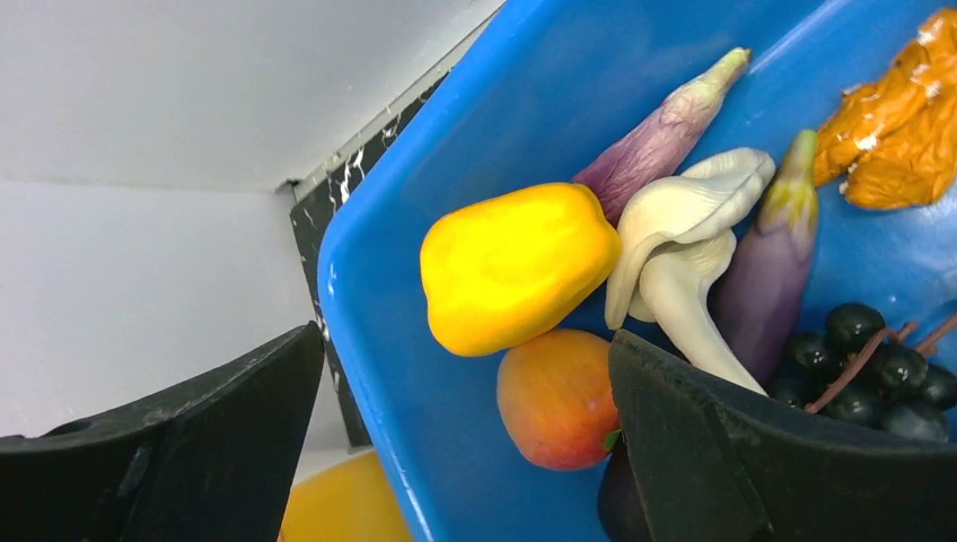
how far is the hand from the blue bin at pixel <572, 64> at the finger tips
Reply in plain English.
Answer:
Right now, the blue bin at pixel <572, 64> is 0.117 m from the gripper tips.
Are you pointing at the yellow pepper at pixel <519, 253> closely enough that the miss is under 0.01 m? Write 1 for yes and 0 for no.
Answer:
0
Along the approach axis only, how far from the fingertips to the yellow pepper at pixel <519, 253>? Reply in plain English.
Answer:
The remaining forward travel before the fingers are even with the yellow pepper at pixel <519, 253> is 0.056 m.
